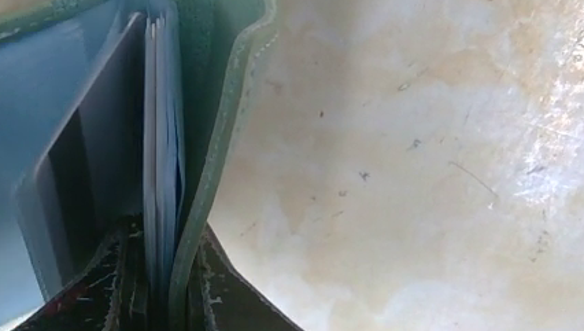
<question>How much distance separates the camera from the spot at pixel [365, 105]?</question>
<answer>Measured from the camera, the spot at pixel [365, 105] is 0.177 m away.</answer>
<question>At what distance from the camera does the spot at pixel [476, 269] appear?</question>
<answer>From where the picture was taken, the spot at pixel [476, 269] is about 0.189 m away.</answer>
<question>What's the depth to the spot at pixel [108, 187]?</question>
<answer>The depth of the spot at pixel [108, 187] is 0.124 m.</answer>
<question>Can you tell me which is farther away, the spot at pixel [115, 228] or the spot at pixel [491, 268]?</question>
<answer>Between the spot at pixel [115, 228] and the spot at pixel [491, 268], the greater distance from the camera belongs to the spot at pixel [491, 268].</answer>
